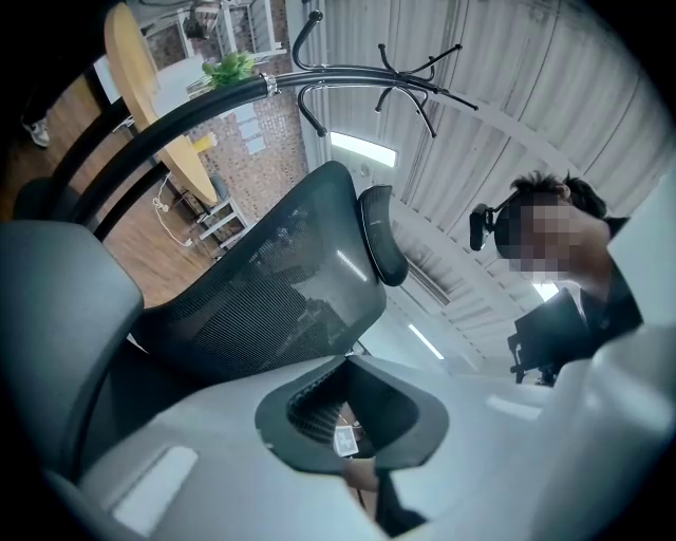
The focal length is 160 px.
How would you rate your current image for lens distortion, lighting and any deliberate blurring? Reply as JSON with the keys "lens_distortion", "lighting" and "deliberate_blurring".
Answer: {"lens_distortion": "strong fisheye curvature with dark corners", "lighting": "indoor, from bright ceiling lights", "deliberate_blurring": "a person's face is pixelated"}
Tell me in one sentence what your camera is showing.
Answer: A tilted fisheye view shows a black mesh office chair next to a pale surface, with a coat rack behind it and a person with a blurred-out face on the right.
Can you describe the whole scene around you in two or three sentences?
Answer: I'm in an indoor room with a wood-look floor, a brick-patterned wall and a white ribbed ceiling, all seen at a steep tilt. A black mesh office chair fills the middle, with a black coat rack, a round wooden tabletop and a green plant beyond it. On the right, a dark-haired person with a pixelated face wears a device on their head, and a pale surface with a dark-rimmed opening is in the foreground.
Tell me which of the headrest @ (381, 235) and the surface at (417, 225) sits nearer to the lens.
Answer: The headrest @ (381, 235).
